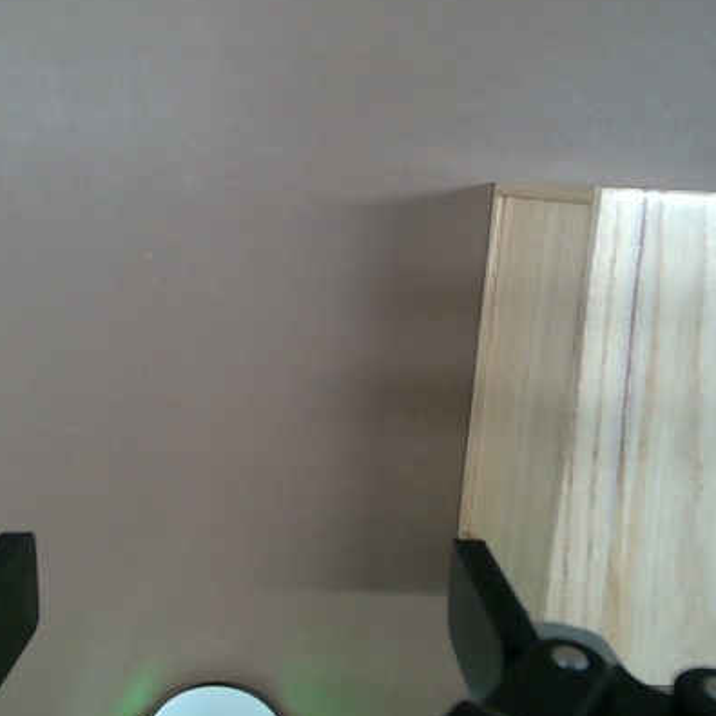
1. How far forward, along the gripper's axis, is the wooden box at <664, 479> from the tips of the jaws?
0.292 meters
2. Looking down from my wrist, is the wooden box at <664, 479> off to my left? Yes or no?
no
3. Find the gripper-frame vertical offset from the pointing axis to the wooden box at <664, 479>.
0.073 meters down
